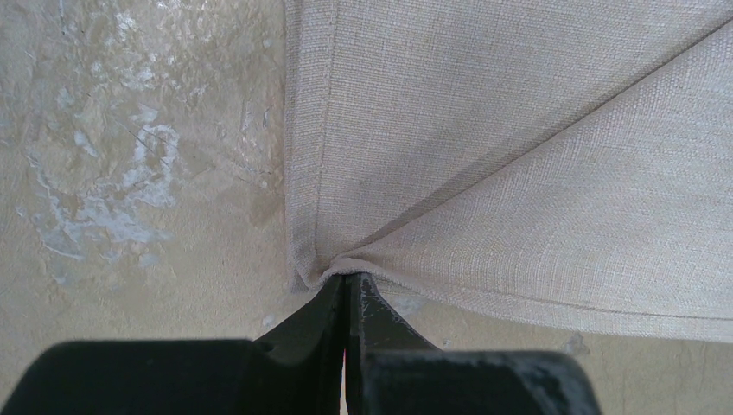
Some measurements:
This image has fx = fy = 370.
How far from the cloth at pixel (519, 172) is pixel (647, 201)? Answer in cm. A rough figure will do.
About 5cm, straight-line.
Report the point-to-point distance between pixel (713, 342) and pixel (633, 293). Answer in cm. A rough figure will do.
About 8cm apart.
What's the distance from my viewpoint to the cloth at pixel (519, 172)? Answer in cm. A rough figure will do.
Estimated at 13cm.
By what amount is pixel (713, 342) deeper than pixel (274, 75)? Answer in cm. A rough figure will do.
Estimated 7cm.
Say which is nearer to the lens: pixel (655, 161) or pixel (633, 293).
Pixel (655, 161).
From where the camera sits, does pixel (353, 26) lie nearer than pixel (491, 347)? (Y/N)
Y.
